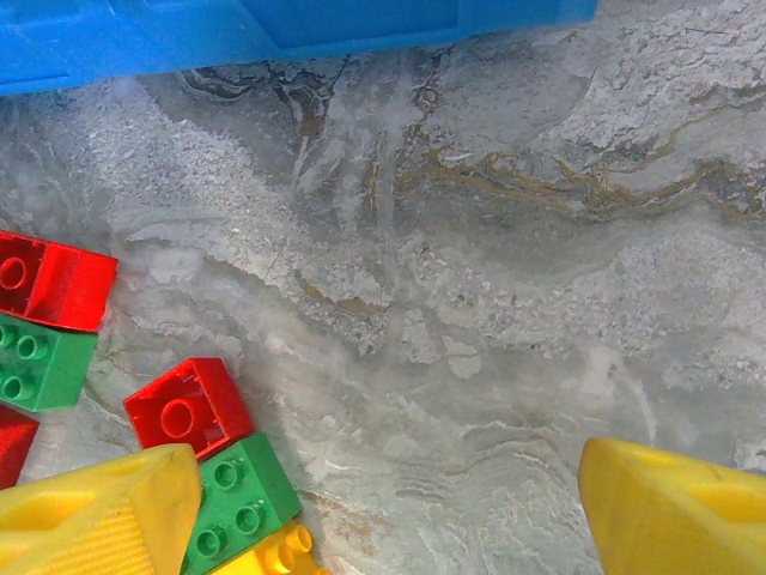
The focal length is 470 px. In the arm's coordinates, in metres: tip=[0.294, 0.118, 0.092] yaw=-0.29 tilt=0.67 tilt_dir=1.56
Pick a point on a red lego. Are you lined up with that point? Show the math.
Red lego: at (187, 409)
Spot straight below the gripper: (433, 427)
Gap right in the image ≈ -0.086 m
Gap up in the image ≈ 0.008 m
Image right, in the arm's axes = (cos(yaw), sin(yaw)) = (cos(-0.29), sin(-0.29)) = (0.958, -0.286)
Image up, in the arm's axes = (-sin(yaw), cos(yaw)) = (0.286, 0.958)
Move = gap right × image right + gap up × image up = -0.086 × (0.958, -0.286) + 0.008 × (0.286, 0.958) = (-0.080, 0.032) m
New position = tip + move = (0.294, 0.118) + (-0.080, 0.032) = (0.214, 0.150) m
Length of the move = √((-0.080)² + 0.032²) = 0.086 m
Lined up (within 0.02 m)? 0.086 ≥ 0.02, so no
